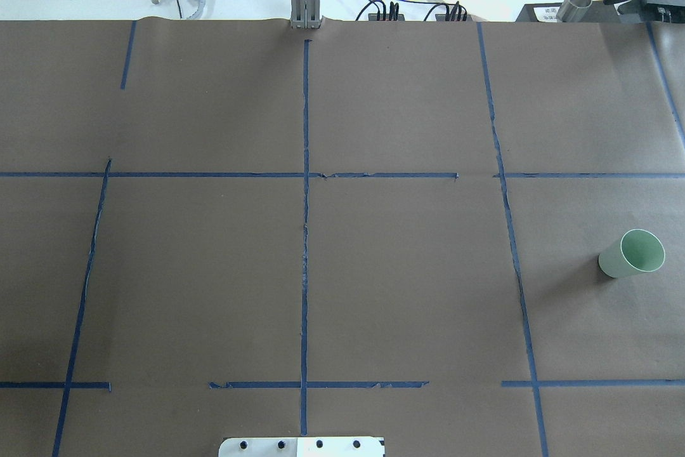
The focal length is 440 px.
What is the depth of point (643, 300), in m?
0.815
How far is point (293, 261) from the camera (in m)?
0.831
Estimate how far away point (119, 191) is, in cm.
88.1
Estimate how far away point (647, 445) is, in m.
0.732
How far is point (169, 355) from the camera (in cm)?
77.1
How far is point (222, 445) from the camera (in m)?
0.711
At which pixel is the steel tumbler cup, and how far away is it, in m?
(568, 12), 1.078 m
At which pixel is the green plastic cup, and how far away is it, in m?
(637, 251), 0.806 m
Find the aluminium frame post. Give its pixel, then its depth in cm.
(304, 14), 99.2 cm
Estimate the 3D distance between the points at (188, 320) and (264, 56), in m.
0.599
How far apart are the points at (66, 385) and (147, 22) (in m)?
0.790
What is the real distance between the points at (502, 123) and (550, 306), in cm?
39.0
